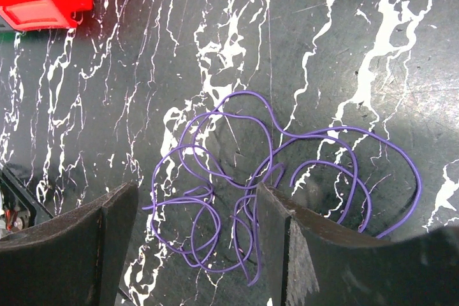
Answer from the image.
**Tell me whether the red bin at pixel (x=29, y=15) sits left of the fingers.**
yes

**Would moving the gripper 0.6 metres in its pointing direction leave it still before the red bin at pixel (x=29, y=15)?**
no

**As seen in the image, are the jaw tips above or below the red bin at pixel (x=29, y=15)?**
below

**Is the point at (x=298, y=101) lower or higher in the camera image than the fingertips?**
higher

